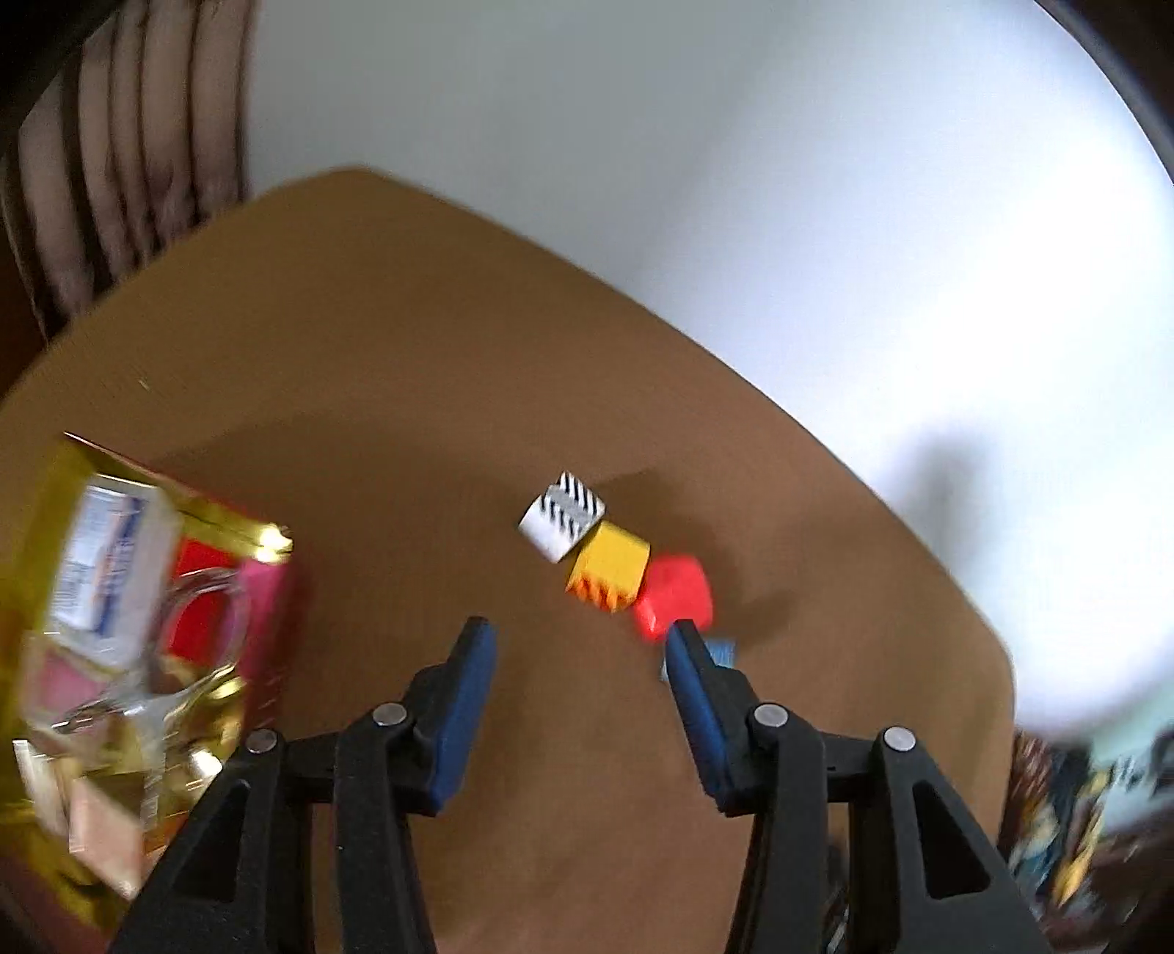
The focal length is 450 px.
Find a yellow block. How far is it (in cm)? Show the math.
Pixel: (609, 568)
Edge pixels: (593, 602), (628, 532)
Size in pixels = √((628 − 593)² + (602 − 532)²) = 78 px
Actual size ≈ 4.1 cm
Depth = focal length × actual size / size in pixels = 450 × 4.1 / 78 = 23.7 cm
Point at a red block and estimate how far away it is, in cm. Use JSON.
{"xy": [674, 591], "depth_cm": 24.3}
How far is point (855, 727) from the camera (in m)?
0.265
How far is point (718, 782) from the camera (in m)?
0.067
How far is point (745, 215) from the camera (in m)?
0.296
